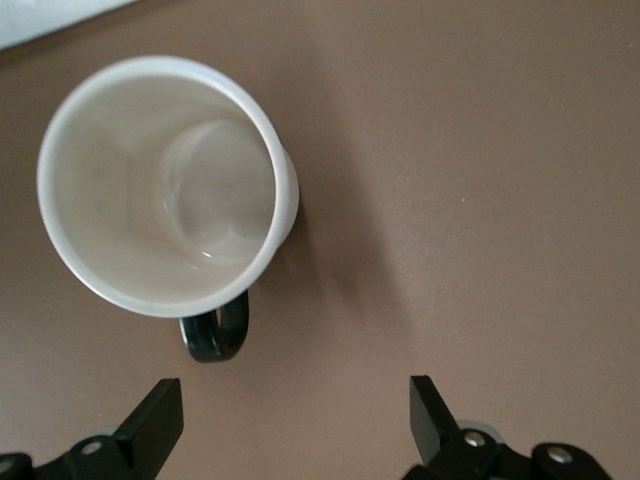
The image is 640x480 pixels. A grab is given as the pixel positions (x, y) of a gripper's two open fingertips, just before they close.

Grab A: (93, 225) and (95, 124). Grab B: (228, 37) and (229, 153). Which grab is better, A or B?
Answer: B

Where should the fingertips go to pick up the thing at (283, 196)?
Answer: [[158, 325], [186, 247]]

